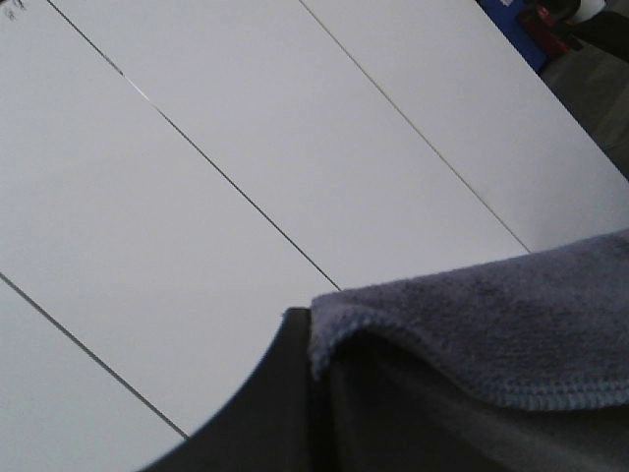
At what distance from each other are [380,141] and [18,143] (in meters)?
0.664

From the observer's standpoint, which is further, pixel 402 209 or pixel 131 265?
pixel 402 209

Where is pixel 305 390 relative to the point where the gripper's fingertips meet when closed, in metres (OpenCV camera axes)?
(-0.001, -0.002, -0.039)

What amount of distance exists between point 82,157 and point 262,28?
42.2 cm

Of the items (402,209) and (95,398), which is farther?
(402,209)

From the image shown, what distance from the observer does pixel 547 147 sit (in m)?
1.189

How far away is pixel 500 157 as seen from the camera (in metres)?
1.139

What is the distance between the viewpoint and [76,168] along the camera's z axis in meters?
0.809

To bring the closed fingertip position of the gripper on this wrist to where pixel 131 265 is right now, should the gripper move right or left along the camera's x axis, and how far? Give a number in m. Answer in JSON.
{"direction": "left", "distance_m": 0.305}

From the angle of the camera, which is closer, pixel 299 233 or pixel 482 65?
pixel 299 233

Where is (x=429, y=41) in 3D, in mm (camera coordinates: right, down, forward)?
(265, -391, 1103)

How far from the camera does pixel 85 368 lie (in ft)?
2.552

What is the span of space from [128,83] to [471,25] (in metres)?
0.788

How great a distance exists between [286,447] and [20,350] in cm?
84.1

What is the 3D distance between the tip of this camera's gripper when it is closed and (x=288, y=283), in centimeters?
80.5

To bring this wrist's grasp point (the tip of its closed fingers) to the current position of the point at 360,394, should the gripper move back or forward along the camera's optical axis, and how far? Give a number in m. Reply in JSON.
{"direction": "back", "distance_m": 0.042}

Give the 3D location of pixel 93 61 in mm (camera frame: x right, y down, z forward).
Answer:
(-378, -264, 846)

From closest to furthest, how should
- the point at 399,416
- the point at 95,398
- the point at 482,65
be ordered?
1. the point at 399,416
2. the point at 95,398
3. the point at 482,65

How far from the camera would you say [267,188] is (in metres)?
0.925

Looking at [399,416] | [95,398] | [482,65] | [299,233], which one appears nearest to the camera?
[399,416]

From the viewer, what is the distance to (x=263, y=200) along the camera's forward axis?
92.0cm

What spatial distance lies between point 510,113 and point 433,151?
24.6 cm

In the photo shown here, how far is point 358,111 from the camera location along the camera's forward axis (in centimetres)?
101.6

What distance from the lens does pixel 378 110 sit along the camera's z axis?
1034 millimetres

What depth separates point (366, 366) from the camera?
88 millimetres

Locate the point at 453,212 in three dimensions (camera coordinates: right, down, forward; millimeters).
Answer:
(311, -4, 1073)

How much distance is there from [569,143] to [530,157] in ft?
0.435
